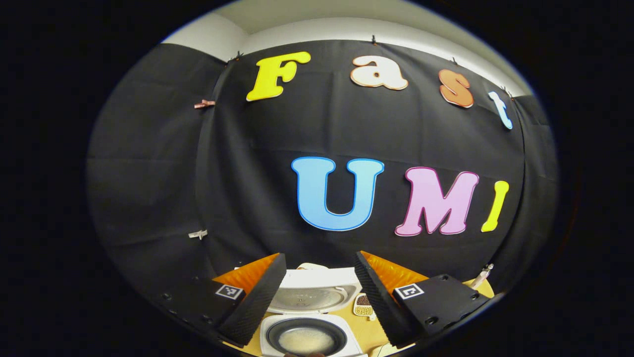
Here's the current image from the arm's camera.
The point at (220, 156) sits 0.635 m from the camera.
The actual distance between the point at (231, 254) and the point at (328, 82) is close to 1.026 m.
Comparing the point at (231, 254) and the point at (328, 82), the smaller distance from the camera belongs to the point at (328, 82).
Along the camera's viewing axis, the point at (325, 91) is 0.544 m out.
